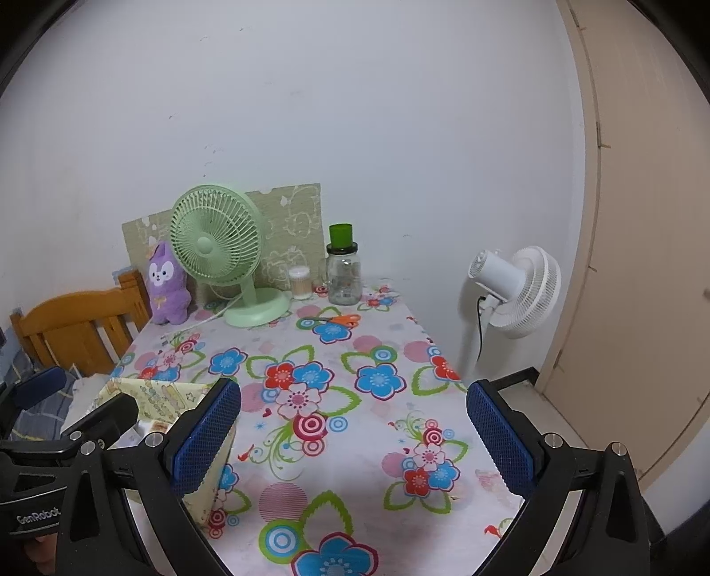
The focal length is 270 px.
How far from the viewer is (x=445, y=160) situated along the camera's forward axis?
0.67 meters

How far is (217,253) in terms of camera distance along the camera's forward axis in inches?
18.27

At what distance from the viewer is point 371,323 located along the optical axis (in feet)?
1.90

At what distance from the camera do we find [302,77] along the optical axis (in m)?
0.50

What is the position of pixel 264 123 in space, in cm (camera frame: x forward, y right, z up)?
(54.3, -21.7, 44.4)

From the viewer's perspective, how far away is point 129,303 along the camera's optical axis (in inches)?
24.19

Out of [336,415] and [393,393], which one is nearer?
[336,415]

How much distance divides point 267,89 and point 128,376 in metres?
0.74

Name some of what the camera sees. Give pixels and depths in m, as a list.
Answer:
- box (147,395): 0.289 m

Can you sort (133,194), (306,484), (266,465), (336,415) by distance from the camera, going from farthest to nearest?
1. (133,194)
2. (336,415)
3. (266,465)
4. (306,484)

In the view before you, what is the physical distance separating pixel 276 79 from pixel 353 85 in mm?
198

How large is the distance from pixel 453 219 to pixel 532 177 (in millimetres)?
375

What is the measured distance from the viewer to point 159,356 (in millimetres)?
490

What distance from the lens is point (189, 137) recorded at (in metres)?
0.51

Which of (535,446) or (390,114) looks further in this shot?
(390,114)

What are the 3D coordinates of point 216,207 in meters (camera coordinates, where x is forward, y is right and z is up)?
(0.428, -0.246, 0.173)

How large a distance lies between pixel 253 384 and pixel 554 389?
1.39m

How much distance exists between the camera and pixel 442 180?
0.70 metres
